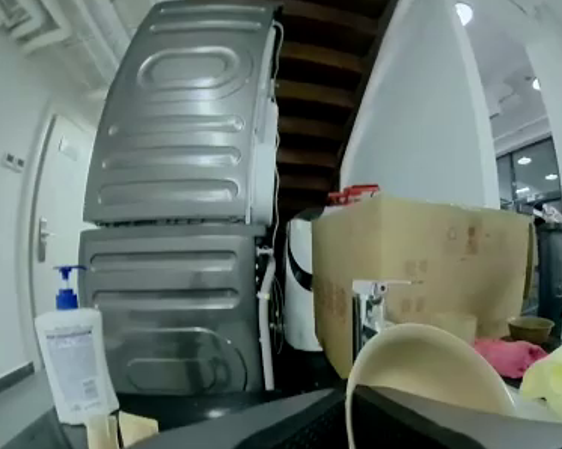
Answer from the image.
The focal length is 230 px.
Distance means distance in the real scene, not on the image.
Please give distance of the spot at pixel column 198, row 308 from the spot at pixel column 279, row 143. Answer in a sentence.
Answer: The vector from the spot at pixel column 198, row 308 to the spot at pixel column 279, row 143 has a length of 170cm.
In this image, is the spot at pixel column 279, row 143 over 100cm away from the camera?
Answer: Yes
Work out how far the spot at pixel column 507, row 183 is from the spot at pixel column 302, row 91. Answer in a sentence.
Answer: The spot at pixel column 302, row 91 lies at a distance from the spot at pixel column 507, row 183 of about 437cm.
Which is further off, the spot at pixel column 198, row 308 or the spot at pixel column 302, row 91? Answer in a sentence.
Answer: Of the two, the spot at pixel column 198, row 308 and the spot at pixel column 302, row 91, the farther is the spot at pixel column 302, row 91.
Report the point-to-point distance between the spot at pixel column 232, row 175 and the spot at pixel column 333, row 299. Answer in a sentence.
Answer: Going straight from the spot at pixel column 232, row 175 to the spot at pixel column 333, row 299 covers 42cm.
